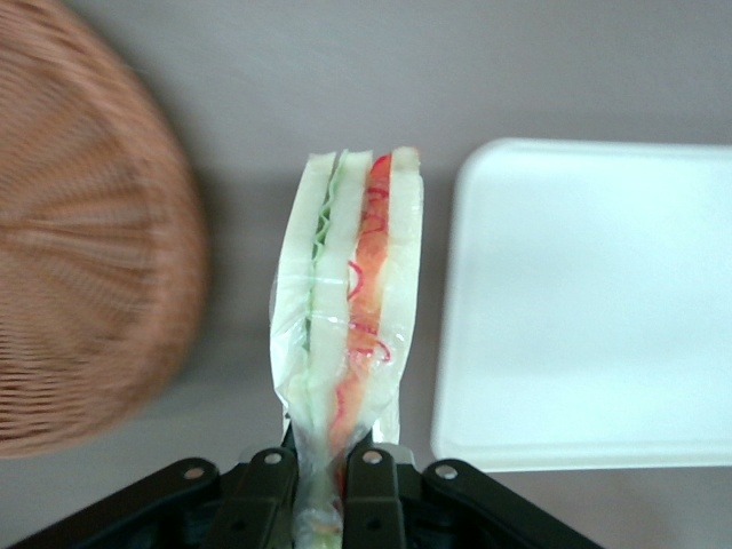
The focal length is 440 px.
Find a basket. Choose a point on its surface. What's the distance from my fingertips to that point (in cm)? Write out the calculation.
Where the fingertips would meet: pixel (336, 422), depth ≈ 16.3 cm
Basket: pixel (103, 243), depth ≈ 28.0 cm
Ahead = object depth - fingertip depth = 28.0 - 16.3 = 11.7 cm
Right of the fingertips ≈ -15.7 cm
Down from the fingertips ≈ -7.6 cm
Total distance = √(ahead² + right² + down²) = √(11.7² + (-15.7)² + (-7.6)²) = 21.0 cm
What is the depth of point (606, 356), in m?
0.348
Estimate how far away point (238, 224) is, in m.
0.294
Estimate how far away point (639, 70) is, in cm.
27.8
